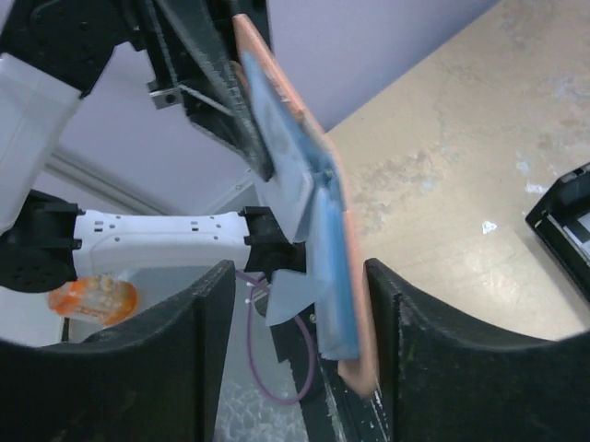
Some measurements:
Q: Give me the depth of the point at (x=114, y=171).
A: 0.69 m
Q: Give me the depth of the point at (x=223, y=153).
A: 0.73 m
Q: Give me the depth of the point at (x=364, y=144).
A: 0.63 m
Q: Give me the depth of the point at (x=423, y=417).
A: 0.08 m
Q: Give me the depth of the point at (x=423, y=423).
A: 0.08 m
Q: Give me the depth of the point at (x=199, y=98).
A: 0.19 m
